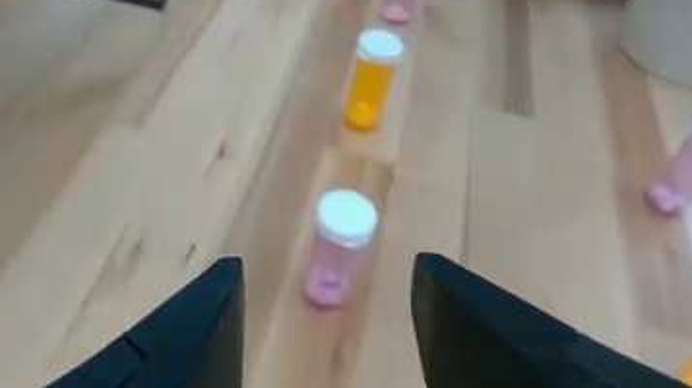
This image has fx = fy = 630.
- depth of the white cap at column 347, row 218: 0.270 m
- breadth of the white cap at column 347, row 218: 0.025 m
